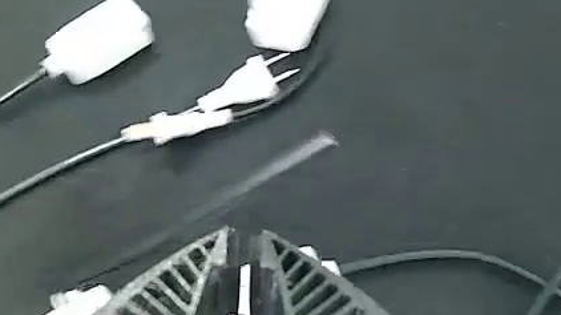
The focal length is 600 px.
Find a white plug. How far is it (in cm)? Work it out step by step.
Location: (108, 33)
Edge pixels: (47, 72), (143, 12)
Size in the image = sqrt((143 - 47)^2 + (72 - 12)^2) = 113 px
Real size ≈ 6.1 cm
Depth = focal length * real size / size in the image = 600 * 6.1 / 113 = 32.4 cm
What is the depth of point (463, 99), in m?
0.304
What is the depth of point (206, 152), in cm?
30.7
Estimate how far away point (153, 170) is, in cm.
30.6
